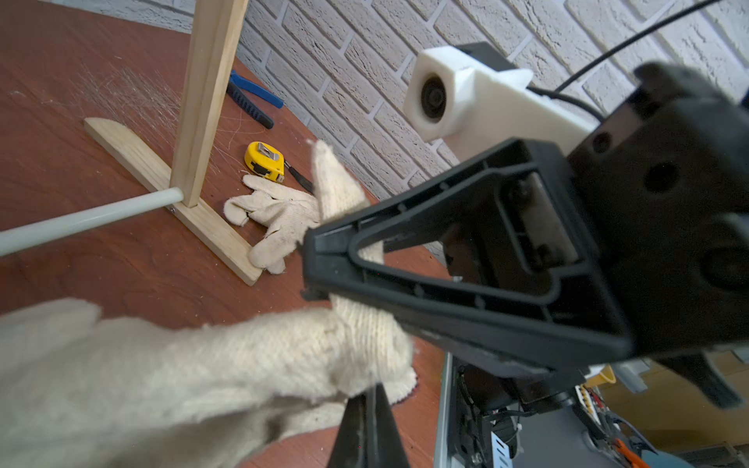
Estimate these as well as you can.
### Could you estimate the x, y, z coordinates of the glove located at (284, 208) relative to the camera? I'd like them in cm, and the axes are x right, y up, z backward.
-10.8, 3.9, -33.9

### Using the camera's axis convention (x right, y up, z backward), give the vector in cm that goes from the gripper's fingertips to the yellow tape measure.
-15.3, 16.1, -28.6

